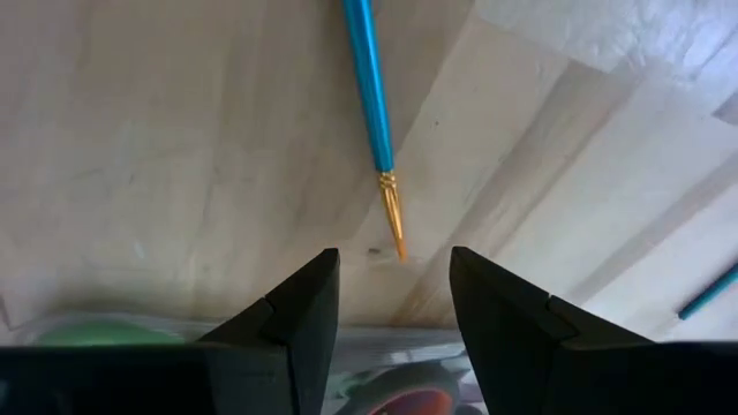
[INFO] offset from gripper axis to the blue paintbrush at (371, 105): Left: 10 mm, up: 47 mm.
